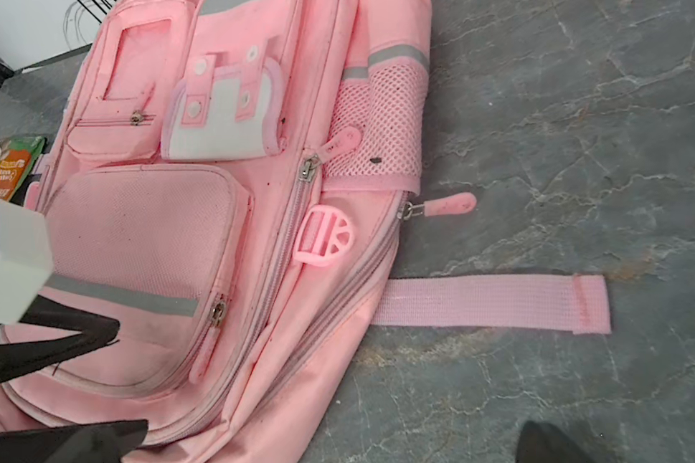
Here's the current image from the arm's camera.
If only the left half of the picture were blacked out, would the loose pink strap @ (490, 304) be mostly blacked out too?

no

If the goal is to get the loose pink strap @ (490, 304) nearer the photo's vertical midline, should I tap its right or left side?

right

